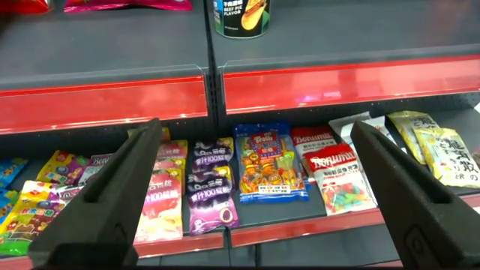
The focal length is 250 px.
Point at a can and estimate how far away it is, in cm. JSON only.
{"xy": [242, 15], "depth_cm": 25.8}
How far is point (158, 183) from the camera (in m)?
0.579
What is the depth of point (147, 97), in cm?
23.1
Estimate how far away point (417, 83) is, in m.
0.255
